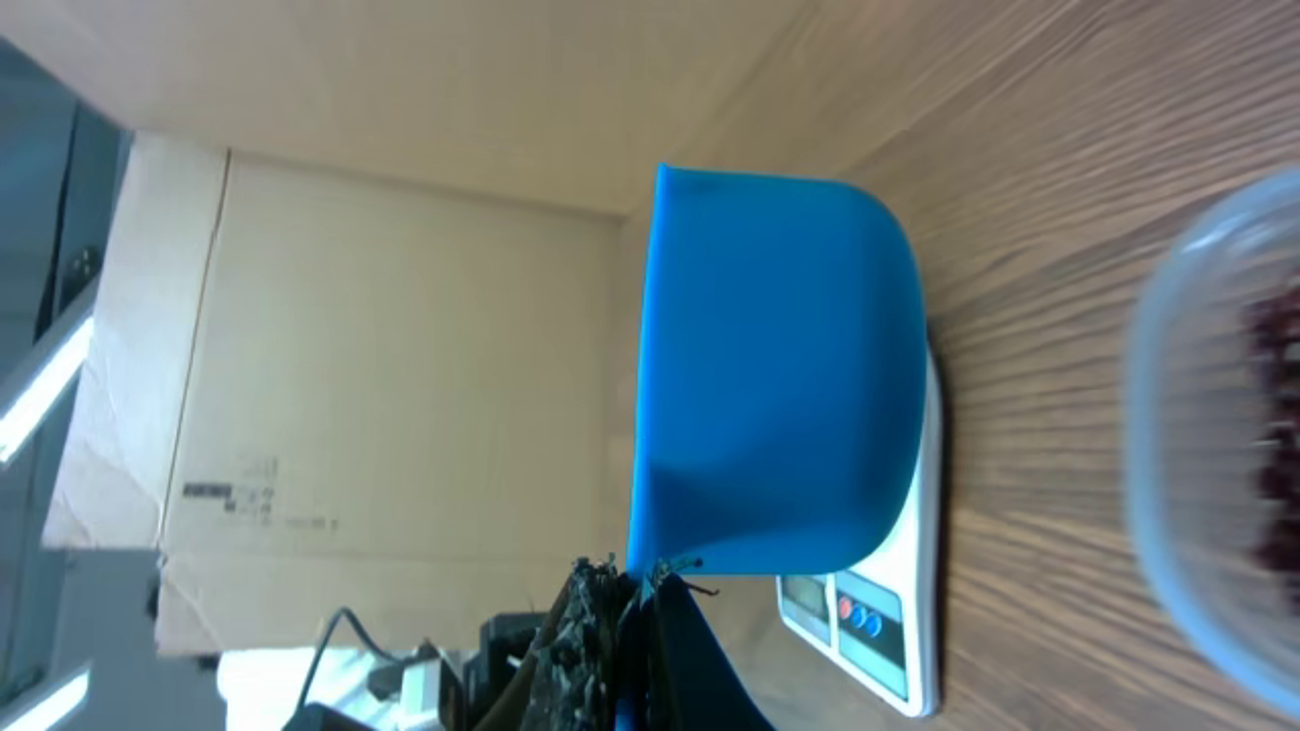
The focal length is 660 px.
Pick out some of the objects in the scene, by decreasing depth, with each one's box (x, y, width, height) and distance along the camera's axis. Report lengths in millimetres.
1. cardboard box: [45, 134, 577, 520]; 1042 mm
2. cardboard box: [0, 0, 815, 215]; 755 mm
3. white kitchen scale: [776, 357, 169, 360]; 348 mm
4. clear plastic bowl: [1123, 169, 177, 548]; 163 mm
5. dark red beans: [1243, 274, 57, 339]; 159 mm

